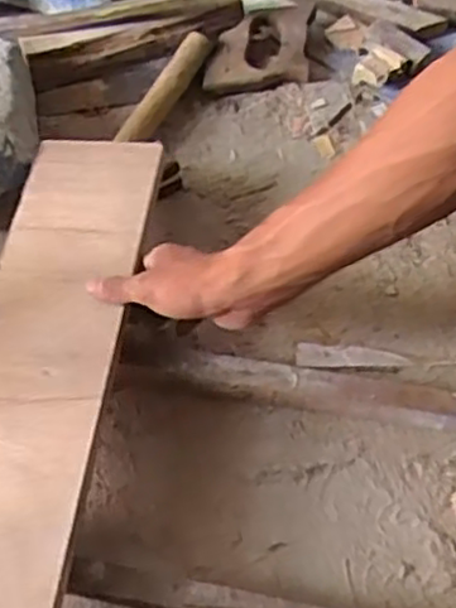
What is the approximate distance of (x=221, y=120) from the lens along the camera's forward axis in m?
0.880

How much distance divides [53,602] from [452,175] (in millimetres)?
369

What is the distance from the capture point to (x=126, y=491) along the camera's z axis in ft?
2.111

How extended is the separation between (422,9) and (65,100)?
414 mm

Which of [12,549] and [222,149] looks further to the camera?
[222,149]

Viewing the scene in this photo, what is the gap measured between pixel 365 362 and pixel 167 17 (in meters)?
0.437

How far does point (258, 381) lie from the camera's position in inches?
26.25

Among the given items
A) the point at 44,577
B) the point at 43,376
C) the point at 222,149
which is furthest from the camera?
the point at 222,149

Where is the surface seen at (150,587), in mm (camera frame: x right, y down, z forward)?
(-54, 198, 571)

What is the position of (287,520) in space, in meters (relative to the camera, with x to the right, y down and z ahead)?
(0.046, 0.168, 0.636)

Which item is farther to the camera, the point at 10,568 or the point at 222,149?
the point at 222,149

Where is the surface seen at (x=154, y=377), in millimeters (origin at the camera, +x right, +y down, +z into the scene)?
(-60, 61, 682)

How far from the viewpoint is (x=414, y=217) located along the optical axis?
53.4 centimetres

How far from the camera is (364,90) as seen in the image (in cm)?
89.4

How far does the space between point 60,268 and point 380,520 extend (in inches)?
12.89

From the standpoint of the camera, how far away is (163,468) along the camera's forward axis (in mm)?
667

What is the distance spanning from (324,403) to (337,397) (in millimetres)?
12

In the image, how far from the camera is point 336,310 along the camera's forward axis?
2.460ft

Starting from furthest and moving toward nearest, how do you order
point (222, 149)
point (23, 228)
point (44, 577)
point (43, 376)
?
point (222, 149), point (23, 228), point (43, 376), point (44, 577)

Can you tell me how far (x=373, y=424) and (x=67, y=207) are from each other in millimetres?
317

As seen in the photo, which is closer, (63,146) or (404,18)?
(63,146)

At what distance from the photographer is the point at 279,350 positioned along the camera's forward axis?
72.1cm

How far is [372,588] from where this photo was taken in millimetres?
610
